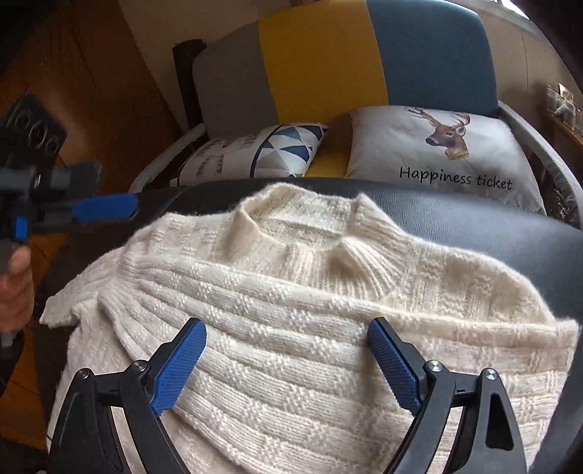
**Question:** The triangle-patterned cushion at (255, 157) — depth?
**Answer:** approximately 0.547 metres

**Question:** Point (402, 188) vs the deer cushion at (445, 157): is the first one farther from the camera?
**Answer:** nope

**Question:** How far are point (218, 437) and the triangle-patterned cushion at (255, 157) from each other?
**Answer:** approximately 0.581 metres

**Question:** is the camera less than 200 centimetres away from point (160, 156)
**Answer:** yep

